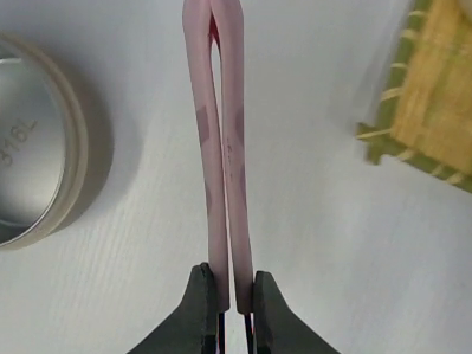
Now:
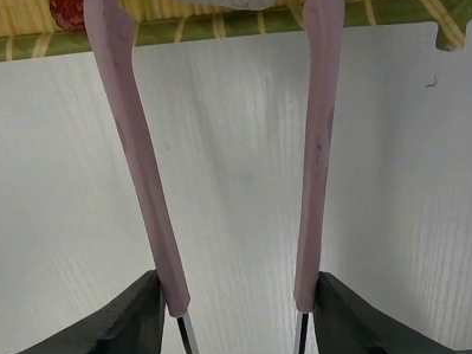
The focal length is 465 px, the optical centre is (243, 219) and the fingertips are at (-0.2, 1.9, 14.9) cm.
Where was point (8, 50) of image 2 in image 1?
[437, 170]
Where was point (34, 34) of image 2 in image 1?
[455, 169]
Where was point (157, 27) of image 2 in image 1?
out of view
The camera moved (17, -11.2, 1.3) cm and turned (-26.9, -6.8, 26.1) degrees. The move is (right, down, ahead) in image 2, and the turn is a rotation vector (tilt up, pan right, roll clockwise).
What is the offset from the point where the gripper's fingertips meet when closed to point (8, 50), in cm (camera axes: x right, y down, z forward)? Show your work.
Same point in image 1: (437, 170)
Lens distortion: small
With the camera's turn undone = (437, 170) rotated by (26.9, 6.8, -26.1) degrees = (448, -219)
Disparity in x = 448 - 8 = 440 px
Pixels from centre = 448 - 243 = 205 px
Depth = (focal length × move right - pixels from centre × move ahead) / disparity = (465 × 17 - 205 × 1.3) / 440 = (7905 - 266.5) / 440 = 7638.5 / 440 = 17.4 cm
Right of the camera ≈ -9.0 cm
Down from the camera ≈ -6.4 cm
Offset = (right, down, depth) - fingertips = (-9.0, -6.4, 17.4) - (-0.2, 1.9, 14.9) = (-8.8, -8.3, 2.5) cm
Between the fingers? no
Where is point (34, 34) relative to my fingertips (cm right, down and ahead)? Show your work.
Same point in image 1: (455, 169)
Lens distortion: small
With the camera's turn undone = (455, 169) rotated by (26.9, 6.8, -26.1) degrees = (471, -235)
Disparity in x = 471 - 34 = 437 px
Pixels from centre = 471 - 243 = 228 px
Depth = (focal length × move right - pixels from centre × move ahead) / disparity = (465 × 17 - 228 × 1.3) / 437 = (7905 - 296.4) / 437 = 7608.6 / 437 = 17.4 cm
Right of the camera = (x - centre x) × depth / focal length = (34 - 243) × 17.4 / 465 = -7.8 cm
Down from the camera = (y - centre y) × depth / focal length = (34 - 219) × 17.4 / 465 = -6.9 cm
Offset = (right, down, depth) - fingertips = (-7.8, -6.9, 17.4) - (-0.2, 1.9, 14.9) = (-7.6, -8.8, 2.5) cm
Between the fingers? no
